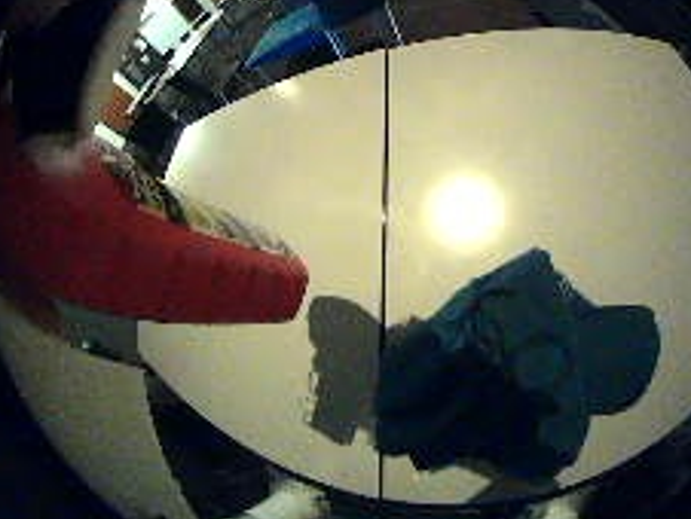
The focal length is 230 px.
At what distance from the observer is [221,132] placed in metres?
0.636

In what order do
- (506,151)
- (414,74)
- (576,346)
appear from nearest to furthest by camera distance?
(576,346) < (506,151) < (414,74)

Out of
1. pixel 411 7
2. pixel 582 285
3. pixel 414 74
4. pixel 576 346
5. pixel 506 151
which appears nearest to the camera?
pixel 576 346

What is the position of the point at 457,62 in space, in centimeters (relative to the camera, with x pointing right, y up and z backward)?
(21.2, 37.9, -30.4)

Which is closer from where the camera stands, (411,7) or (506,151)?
(506,151)

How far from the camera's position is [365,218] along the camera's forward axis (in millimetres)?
338

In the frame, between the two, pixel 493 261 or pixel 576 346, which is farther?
pixel 493 261

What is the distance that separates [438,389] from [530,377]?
0.289 ft

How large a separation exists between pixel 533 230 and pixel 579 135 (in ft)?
0.585

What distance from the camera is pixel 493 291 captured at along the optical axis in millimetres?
191

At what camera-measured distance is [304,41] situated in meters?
1.099

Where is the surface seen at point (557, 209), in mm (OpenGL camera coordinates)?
(271, 46, -214)

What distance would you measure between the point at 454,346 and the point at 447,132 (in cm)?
30.6

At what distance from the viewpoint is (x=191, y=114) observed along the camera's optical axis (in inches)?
69.77

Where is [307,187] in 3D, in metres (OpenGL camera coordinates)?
(-0.073, 0.127, -0.409)

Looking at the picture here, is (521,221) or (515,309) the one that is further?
(521,221)

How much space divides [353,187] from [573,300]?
0.338m

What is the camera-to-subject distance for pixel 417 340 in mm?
228

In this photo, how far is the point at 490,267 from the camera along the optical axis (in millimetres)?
250

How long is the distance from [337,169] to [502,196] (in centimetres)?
27.0

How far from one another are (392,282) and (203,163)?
69.8 centimetres

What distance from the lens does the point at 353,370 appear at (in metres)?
0.313

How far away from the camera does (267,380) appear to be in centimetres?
38.9
